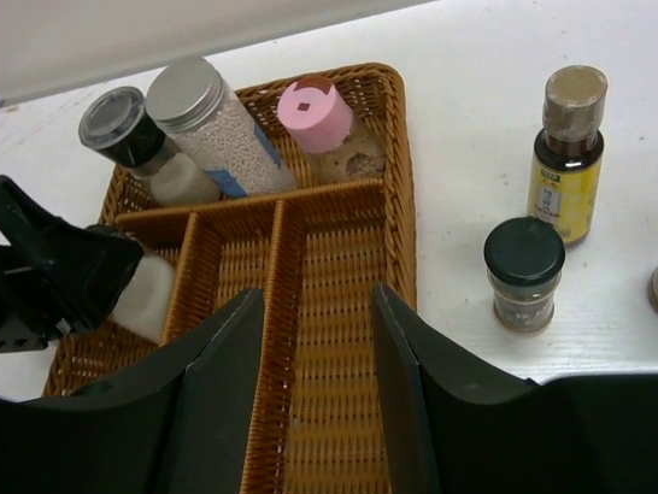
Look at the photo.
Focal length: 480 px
Input: I'd like to know the distance between the small black-lidded jar at (523, 274) and the grinder at (127, 136). [inches] Format: JSON
Output: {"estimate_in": 11.8}
Input: How far apart, point to point, are the yellow-labelled bottle at (568, 172) and the pink-lidded jar at (316, 117), in inches? Format: JSON
Output: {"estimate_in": 6.5}
Input: I need to know: is the surface at (135, 383) nearer the camera than the small black-lidded jar at (523, 274) is? Format: JSON
Output: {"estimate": true}
Input: For this photo, is the surface at (506, 348) or the yellow-labelled bottle at (568, 172) closer to the camera? Format: JSON
Output: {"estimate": "yellow-labelled bottle at (568, 172)"}
Input: Give the depth of the pink-lidded jar at (316, 117) relative to the camera. [inches] Format: JSON
Output: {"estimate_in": 13.0}
Input: depth from camera for the grinder at (127, 136)
[inches] Format: JSON
Output: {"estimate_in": 14.3}
Input: distance camera the surface at (268, 60)
[inches] Format: JSON
Output: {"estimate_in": 22.0}
